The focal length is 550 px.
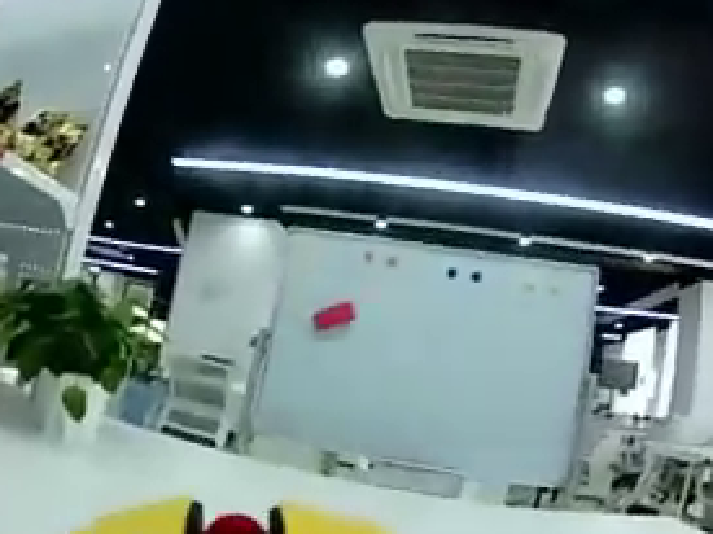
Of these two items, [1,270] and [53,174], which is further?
[53,174]

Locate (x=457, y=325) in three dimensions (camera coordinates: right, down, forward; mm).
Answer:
(272, 154, 1440)

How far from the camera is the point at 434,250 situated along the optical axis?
149.3 cm

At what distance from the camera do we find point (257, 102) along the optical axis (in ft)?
13.039

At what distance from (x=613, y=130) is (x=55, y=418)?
3874mm

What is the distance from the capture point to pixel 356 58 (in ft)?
11.039

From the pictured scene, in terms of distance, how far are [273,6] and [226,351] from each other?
3296mm

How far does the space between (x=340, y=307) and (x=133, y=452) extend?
2.249ft

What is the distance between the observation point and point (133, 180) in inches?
198.54

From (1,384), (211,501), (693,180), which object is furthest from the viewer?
(693,180)

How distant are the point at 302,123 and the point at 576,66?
2143 millimetres

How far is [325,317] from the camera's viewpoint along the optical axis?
1477mm

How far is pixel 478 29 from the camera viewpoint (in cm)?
223.5

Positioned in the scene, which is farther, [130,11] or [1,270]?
[130,11]

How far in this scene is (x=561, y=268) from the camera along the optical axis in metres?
1.432

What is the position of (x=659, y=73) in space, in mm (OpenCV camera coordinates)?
(1978, -1152, 2927)

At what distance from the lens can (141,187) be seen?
5.102 m

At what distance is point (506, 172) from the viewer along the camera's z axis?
4.437m

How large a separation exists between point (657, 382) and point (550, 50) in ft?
16.737

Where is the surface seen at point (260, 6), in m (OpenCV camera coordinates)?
(-0.523, -1.559, 2.975)

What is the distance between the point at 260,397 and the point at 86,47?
3.670ft

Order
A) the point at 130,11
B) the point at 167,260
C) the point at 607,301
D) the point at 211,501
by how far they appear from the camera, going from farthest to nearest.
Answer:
the point at 607,301
the point at 167,260
the point at 130,11
the point at 211,501

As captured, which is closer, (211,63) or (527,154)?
(211,63)
